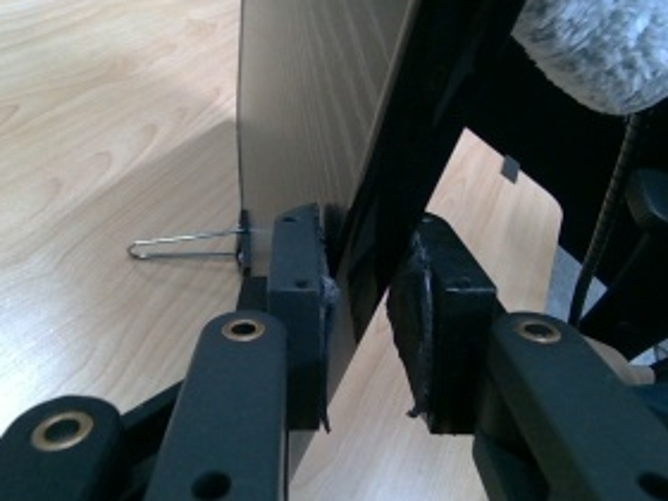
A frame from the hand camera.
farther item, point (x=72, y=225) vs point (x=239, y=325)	Point (x=72, y=225)
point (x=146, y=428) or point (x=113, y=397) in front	Point (x=146, y=428)
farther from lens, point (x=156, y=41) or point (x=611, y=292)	Point (x=611, y=292)
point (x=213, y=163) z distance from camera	38.6 centimeters
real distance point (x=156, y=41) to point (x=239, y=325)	43.0 centimeters
